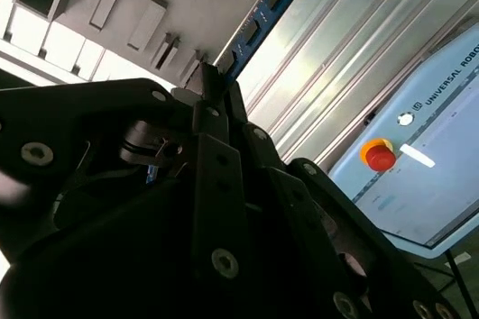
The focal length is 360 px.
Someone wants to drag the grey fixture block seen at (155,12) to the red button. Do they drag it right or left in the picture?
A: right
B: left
A
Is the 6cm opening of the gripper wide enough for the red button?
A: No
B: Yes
B
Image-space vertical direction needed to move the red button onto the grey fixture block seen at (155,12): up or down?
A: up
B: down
A
